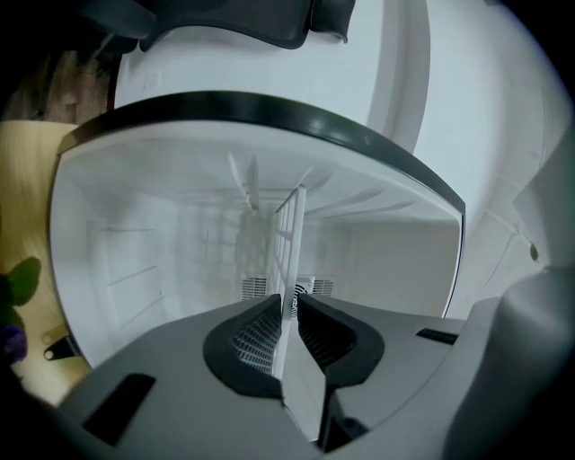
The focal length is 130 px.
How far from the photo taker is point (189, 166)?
0.072 metres

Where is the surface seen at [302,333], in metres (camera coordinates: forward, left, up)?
(0.095, -0.011, -0.086)

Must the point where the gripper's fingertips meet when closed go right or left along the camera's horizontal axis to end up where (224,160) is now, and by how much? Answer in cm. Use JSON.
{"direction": "left", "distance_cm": 4.3}

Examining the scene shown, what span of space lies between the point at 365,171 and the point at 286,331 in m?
0.132

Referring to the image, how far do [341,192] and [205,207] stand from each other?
0.772 ft

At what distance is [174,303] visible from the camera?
0.673 ft

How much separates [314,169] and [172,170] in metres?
0.120

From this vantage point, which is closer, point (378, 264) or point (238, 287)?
point (378, 264)

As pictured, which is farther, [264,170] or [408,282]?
[408,282]

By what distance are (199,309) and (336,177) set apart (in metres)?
0.330

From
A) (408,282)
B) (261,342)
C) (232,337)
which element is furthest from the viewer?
(408,282)

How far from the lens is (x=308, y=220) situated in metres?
0.270

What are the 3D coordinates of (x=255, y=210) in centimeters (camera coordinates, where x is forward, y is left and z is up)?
(24.1, 6.0, 3.4)

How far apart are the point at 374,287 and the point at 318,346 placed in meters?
0.186

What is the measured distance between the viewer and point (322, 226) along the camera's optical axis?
0.277 m

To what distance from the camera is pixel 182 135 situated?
4.3 centimetres

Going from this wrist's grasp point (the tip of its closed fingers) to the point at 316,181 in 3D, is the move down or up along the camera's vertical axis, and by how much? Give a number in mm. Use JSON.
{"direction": "up", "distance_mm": 84}

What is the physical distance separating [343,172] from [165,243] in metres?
0.288

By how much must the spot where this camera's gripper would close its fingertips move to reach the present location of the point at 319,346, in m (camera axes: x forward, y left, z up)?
(-0.034, -0.014, -0.028)

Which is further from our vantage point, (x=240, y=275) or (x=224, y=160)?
(x=240, y=275)

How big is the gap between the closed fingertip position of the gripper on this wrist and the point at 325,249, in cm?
18.5

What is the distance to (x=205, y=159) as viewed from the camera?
2.51 inches

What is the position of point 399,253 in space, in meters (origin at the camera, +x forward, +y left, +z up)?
(0.171, -0.169, -0.037)

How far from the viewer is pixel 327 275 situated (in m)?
0.283

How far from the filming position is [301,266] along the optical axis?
0.269 m

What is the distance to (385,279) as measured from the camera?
0.615 feet

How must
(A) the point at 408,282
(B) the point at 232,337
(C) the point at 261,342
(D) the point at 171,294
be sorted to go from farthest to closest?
1. (D) the point at 171,294
2. (A) the point at 408,282
3. (C) the point at 261,342
4. (B) the point at 232,337
